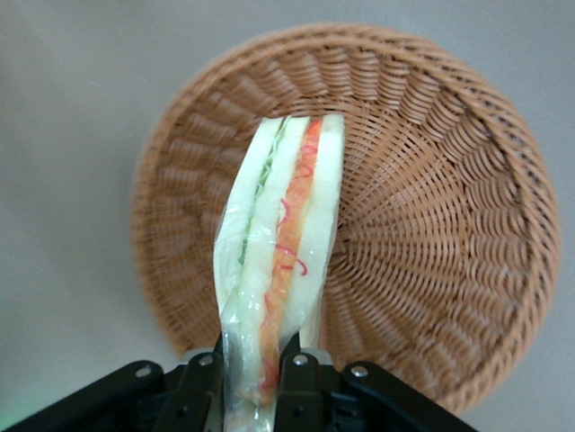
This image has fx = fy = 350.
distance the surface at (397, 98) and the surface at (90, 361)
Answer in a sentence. Measured point to point, the surface at (397, 98) and the surface at (90, 361) are 0.401 m apart.
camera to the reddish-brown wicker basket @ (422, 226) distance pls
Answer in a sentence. From the viewpoint of this photo, the reddish-brown wicker basket @ (422, 226) is 0.258 m away.
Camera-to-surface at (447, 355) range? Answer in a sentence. Seen from the camera, the surface at (447, 355) lies at a depth of 0.251 m.
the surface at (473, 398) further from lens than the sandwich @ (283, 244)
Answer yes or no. yes
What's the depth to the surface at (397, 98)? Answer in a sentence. The camera is separated from the surface at (397, 98) by 0.238 m.
